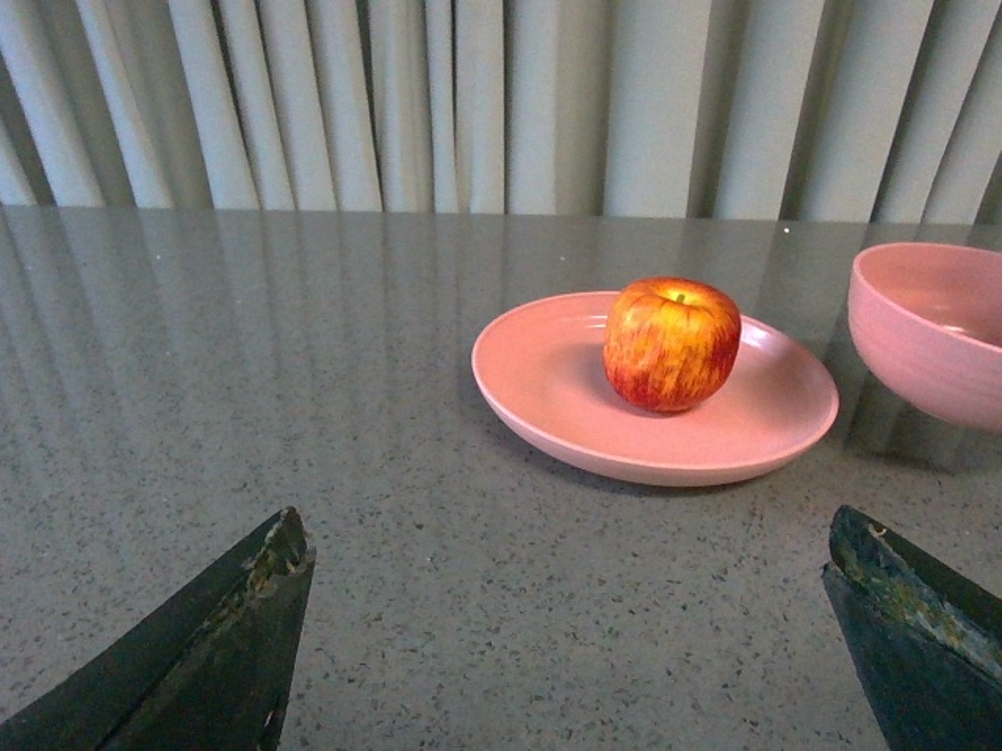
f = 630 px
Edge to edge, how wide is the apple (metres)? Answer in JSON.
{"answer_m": 0.065}
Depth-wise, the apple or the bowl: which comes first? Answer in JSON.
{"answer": "apple"}
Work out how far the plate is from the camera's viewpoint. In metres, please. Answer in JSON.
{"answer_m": 0.384}
